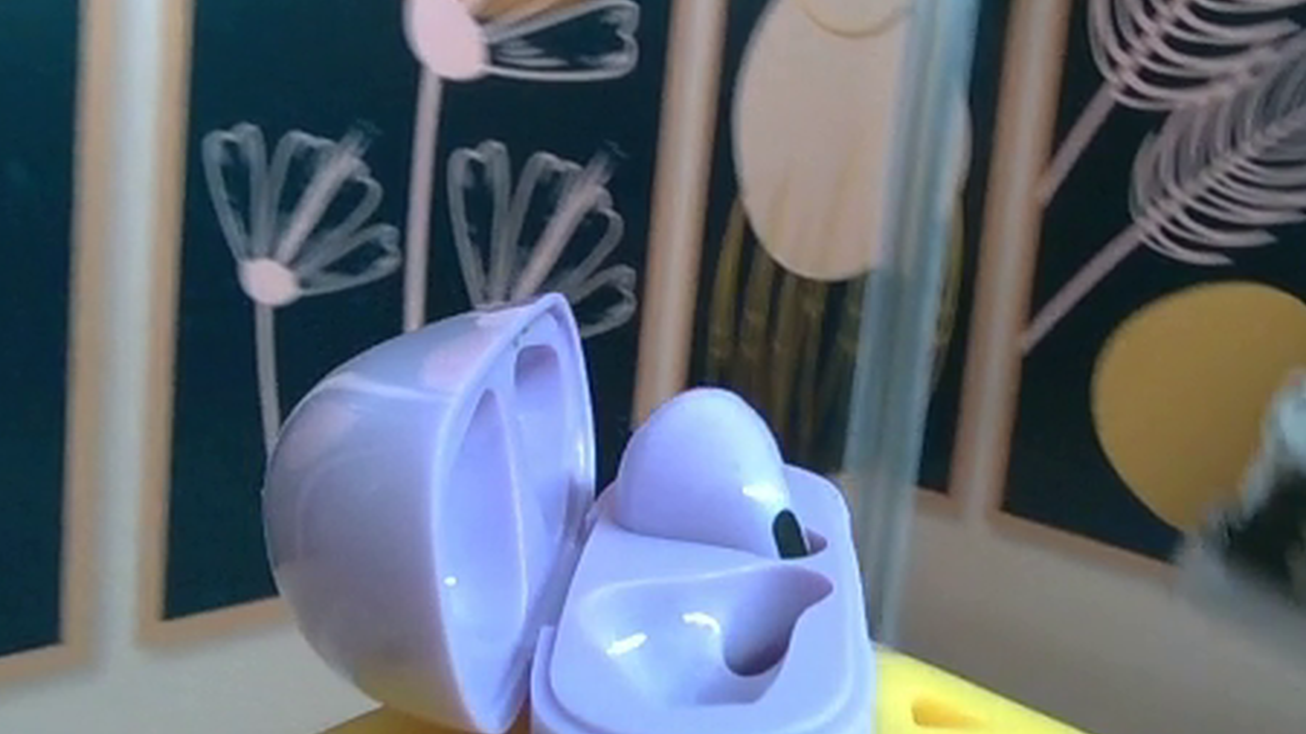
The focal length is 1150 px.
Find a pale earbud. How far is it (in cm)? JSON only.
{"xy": [700, 480], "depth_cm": 8.2}
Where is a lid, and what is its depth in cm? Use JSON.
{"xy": [428, 483], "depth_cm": 6.2}
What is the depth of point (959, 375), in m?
0.93
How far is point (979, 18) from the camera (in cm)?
90.4
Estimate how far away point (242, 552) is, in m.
0.57
